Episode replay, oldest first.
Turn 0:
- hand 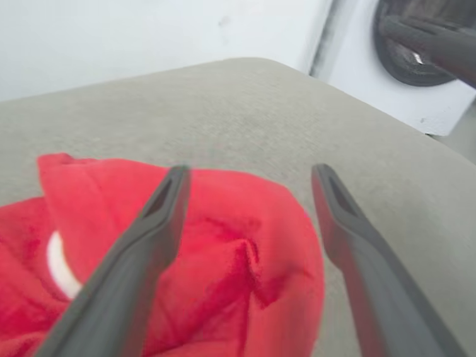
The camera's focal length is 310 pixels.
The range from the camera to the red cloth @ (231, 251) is 5.7 inches.
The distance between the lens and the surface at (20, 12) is 17.0 inches.
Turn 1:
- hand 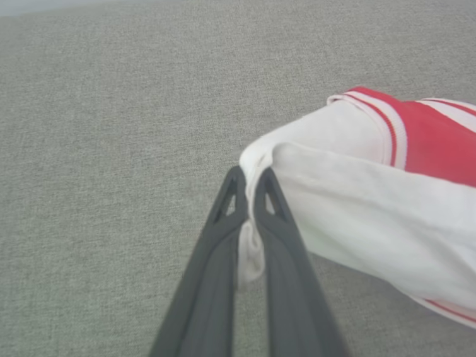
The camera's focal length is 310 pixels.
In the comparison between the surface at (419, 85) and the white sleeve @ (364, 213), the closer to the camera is the white sleeve @ (364, 213).
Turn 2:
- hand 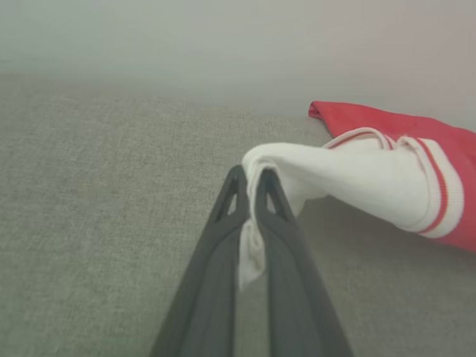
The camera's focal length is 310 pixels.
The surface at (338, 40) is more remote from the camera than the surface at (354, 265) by 7.3 inches.
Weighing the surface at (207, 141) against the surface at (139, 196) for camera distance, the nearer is the surface at (139, 196).
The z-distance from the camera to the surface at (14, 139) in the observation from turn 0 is 10.5 inches.
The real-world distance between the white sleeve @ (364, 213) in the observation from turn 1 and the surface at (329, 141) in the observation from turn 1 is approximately 1.5 inches.
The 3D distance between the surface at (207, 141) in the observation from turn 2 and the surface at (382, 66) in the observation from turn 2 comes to 11.5 inches.
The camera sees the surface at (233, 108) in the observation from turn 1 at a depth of 8.9 inches.
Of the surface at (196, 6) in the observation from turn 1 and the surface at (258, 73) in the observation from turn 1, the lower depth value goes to the surface at (258, 73) in the observation from turn 1.
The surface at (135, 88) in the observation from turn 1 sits 9.6 inches from the camera.
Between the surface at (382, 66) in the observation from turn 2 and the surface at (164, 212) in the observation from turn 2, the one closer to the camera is the surface at (164, 212) in the observation from turn 2.
